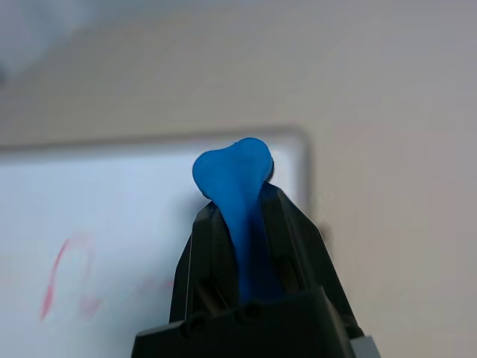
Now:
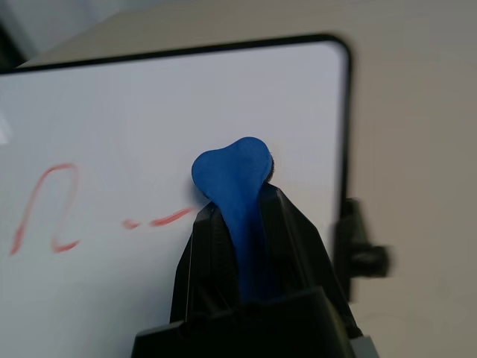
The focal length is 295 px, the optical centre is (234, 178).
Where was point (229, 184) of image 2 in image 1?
moved
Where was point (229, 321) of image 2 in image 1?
on the gripper
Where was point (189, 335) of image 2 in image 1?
on the gripper
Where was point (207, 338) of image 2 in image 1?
on the gripper
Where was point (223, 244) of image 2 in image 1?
on the gripper
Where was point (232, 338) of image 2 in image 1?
on the gripper
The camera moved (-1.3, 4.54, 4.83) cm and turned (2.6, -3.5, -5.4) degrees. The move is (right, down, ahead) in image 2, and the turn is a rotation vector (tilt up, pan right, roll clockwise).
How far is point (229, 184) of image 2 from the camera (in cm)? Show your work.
Same point in image 1: it moved, so can't triangulate
Depth ≈ 12.2 cm
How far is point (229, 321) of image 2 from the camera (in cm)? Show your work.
Same point in image 1: it moves with the camera, so can't triangulate
Depth ≈ 6.7 cm
